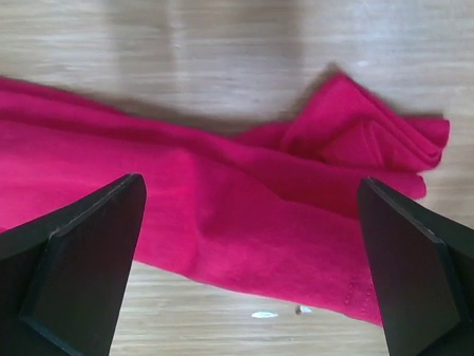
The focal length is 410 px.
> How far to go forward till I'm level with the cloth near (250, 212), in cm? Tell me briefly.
1.0 cm from the fingertips.
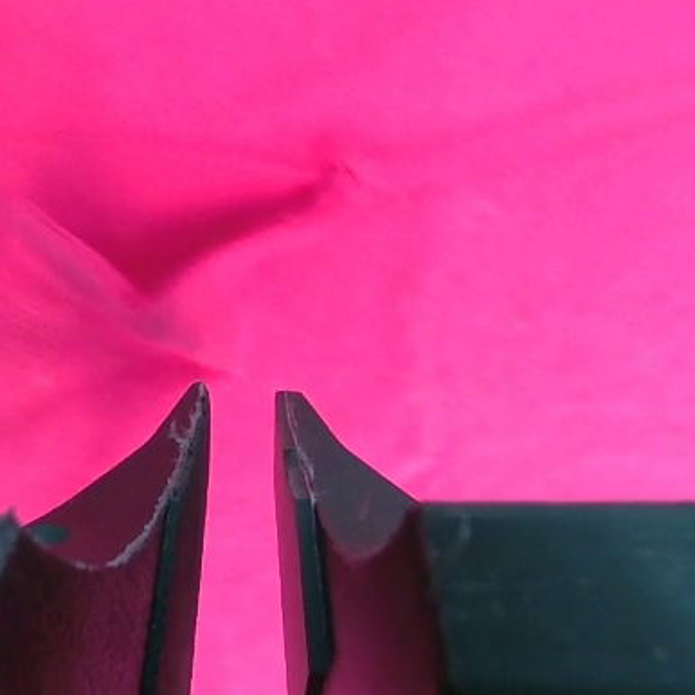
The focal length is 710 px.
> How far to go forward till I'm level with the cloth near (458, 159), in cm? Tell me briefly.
9.5 cm from the fingertips.
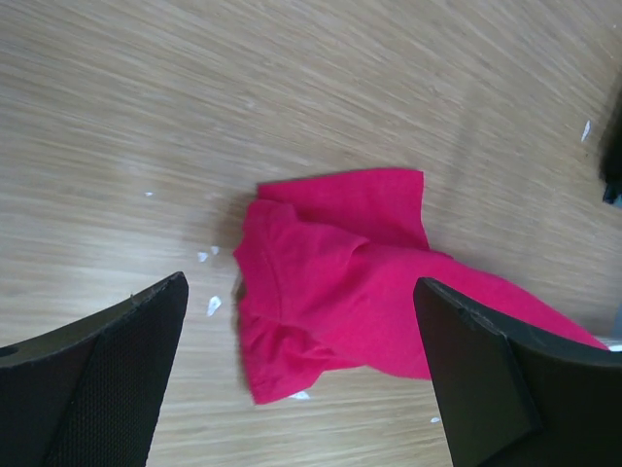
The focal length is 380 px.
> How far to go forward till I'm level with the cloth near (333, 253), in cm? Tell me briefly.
8.1 cm from the fingertips.
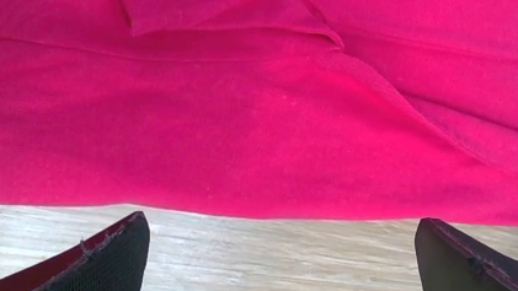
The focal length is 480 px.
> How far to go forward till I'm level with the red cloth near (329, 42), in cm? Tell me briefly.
12.7 cm from the fingertips.
